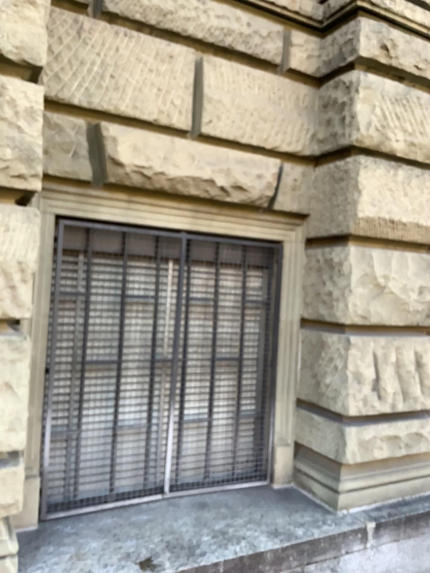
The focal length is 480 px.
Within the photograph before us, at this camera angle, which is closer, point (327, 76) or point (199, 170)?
point (199, 170)

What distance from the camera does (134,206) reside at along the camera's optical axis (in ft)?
8.52

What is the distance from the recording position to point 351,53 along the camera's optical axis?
2.87m

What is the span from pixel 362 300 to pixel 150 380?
1321 mm

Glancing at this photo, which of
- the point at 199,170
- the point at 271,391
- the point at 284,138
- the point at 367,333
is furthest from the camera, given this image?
the point at 271,391

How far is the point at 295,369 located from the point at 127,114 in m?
1.82

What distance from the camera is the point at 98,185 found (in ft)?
8.05

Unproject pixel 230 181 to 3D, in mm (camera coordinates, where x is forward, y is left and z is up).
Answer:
(2689, -92, 551)

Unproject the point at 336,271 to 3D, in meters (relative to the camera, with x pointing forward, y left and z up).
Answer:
(2.86, -0.72, 0.06)

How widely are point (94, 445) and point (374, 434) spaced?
1588 mm

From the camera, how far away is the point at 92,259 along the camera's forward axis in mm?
2627

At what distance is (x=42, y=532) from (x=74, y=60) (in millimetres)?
2277

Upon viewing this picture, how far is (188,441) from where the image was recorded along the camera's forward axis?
297 centimetres

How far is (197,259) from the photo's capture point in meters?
2.92

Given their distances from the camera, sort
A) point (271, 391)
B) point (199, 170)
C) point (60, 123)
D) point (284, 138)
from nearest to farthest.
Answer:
point (60, 123)
point (199, 170)
point (284, 138)
point (271, 391)

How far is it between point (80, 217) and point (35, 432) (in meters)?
1.10

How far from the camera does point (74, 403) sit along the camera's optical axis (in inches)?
102

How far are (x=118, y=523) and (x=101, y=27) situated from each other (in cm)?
248

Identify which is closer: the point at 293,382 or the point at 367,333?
the point at 367,333

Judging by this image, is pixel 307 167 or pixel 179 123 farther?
pixel 307 167

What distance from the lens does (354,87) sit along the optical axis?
2.83 meters

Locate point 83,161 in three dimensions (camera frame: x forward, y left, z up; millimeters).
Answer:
(2385, 648, 588)

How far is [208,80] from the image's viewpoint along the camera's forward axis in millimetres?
2711
